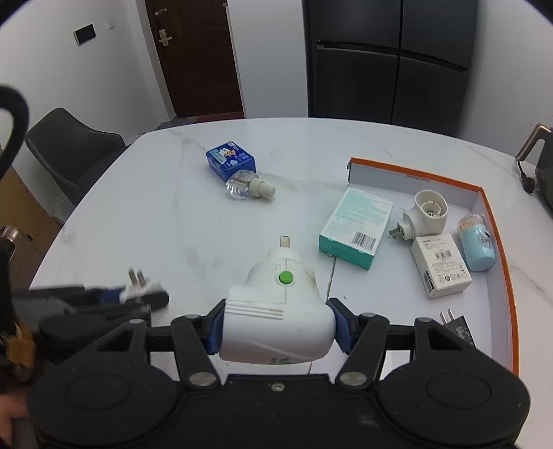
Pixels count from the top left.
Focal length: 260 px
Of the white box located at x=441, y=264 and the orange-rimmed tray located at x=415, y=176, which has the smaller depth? the white box
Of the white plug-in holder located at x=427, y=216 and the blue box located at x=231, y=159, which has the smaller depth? the white plug-in holder
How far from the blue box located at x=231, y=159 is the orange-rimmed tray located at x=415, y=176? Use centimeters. about 29.7 centimeters
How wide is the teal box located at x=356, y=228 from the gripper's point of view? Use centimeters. about 6.8 centimeters
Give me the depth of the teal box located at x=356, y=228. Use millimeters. about 298 millimeters
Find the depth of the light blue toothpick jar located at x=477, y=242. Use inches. about 10.1 inches
